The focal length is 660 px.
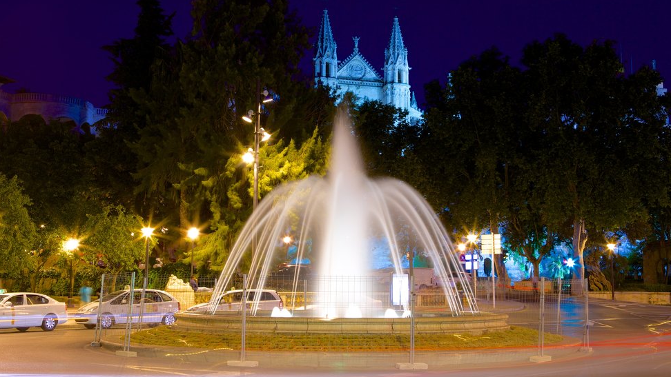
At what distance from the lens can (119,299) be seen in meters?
24.5

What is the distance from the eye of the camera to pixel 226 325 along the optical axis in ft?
57.4

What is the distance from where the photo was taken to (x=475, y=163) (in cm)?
4838

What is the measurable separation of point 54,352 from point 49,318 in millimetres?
9447

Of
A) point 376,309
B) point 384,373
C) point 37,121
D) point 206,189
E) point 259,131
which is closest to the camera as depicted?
point 384,373

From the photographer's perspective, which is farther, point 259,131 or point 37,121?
point 37,121

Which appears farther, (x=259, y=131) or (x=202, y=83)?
(x=202, y=83)

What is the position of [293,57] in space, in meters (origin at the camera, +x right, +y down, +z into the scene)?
(-2.72, -8.41, 42.06)

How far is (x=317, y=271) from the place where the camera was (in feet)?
79.8

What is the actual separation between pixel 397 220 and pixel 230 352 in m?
36.9

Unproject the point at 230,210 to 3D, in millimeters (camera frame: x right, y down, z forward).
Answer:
(-5616, 1179, 35000)

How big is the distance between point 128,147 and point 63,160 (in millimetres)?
7875

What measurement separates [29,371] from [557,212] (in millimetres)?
38818

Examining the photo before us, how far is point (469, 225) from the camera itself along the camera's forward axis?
51952mm

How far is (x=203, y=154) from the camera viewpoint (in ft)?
119

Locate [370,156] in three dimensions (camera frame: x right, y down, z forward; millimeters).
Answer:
(2737, -2545, 51403)

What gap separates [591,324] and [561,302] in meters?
1.50

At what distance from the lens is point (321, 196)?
3529 centimetres

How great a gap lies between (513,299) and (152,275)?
66.4 feet

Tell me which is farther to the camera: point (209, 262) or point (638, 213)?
point (638, 213)

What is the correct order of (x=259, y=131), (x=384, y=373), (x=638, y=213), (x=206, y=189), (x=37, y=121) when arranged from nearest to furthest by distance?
1. (x=384, y=373)
2. (x=259, y=131)
3. (x=206, y=189)
4. (x=638, y=213)
5. (x=37, y=121)

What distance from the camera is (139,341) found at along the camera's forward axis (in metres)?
17.9

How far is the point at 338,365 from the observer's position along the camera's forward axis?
1457 centimetres
